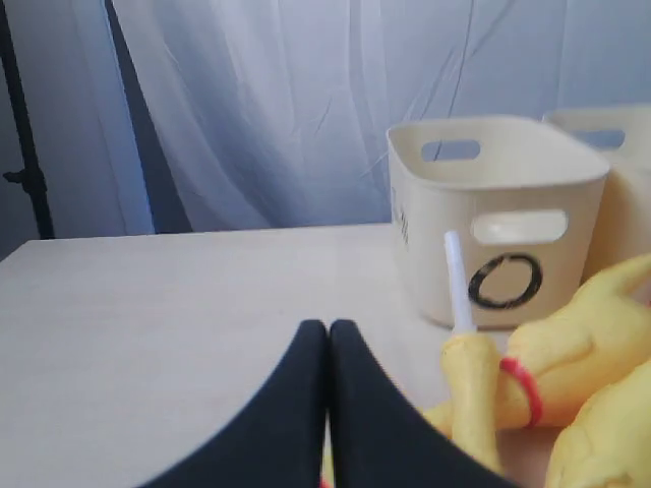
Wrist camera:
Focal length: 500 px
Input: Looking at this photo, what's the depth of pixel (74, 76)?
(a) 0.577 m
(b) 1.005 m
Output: (b) 1.005 m
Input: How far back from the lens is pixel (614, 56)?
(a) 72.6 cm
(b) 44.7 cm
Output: (a) 72.6 cm
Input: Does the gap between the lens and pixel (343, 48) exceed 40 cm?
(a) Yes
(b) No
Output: (a) Yes
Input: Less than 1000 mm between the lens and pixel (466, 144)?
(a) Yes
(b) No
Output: (a) Yes
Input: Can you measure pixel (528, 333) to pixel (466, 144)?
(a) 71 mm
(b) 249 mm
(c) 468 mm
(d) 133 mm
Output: (c) 468 mm
